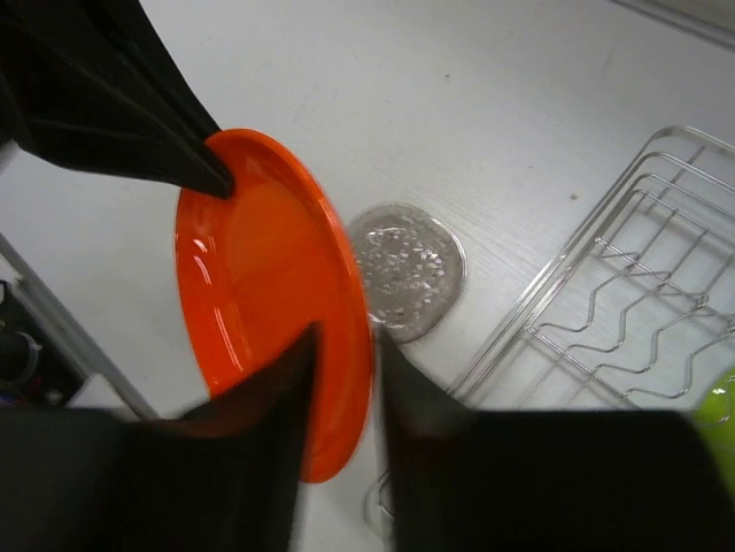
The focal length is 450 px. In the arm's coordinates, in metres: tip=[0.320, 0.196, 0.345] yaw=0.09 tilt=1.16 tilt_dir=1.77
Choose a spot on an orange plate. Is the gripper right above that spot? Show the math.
Orange plate: at (267, 267)
Going straight down, the gripper lands at: (355, 336)
Gap right in the picture ≈ -0.057 m
Gap up in the picture ≈ 0.040 m
Picture right, in the arm's axes = (cos(yaw), sin(yaw)) = (cos(0.09), sin(0.09)) = (0.996, 0.090)
Picture up, in the arm's axes = (-sin(yaw), cos(yaw)) = (-0.090, 0.996)
Move = gap right × picture right + gap up × picture up = -0.057 × (0.996, 0.090) + 0.040 × (-0.090, 0.996) = (-0.060, 0.035) m
New position = tip + move = (0.320, 0.196) + (-0.060, 0.035) = (0.260, 0.231) m
Distance to move = √((-0.060)² + 0.035²) = 0.069 m
Lined up (within 0.02 m)? 0.069 ≥ 0.02, so no
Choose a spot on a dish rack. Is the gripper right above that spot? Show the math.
Dish rack: at (624, 322)
Going straight down, the gripper lands at: (355, 336)
Gap right in the picture ≈ 0.173 m
Gap up in the picture ≈ 0.052 m
Picture right, in the arm's axes = (cos(yaw), sin(yaw)) = (cos(0.09), sin(0.09)) = (0.996, 0.090)
Picture up, in the arm's axes = (-sin(yaw), cos(yaw)) = (-0.090, 0.996)
Move = gap right × picture right + gap up × picture up = 0.173 × (0.996, 0.090) + 0.052 × (-0.090, 0.996) = (0.168, 0.067) m
New position = tip + move = (0.320, 0.196) + (0.168, 0.067) = (0.488, 0.263) m
Distance to move = √(0.168² + 0.067²) = 0.181 m
Lined up (within 0.02 m)? 0.181 ≥ 0.02, so no
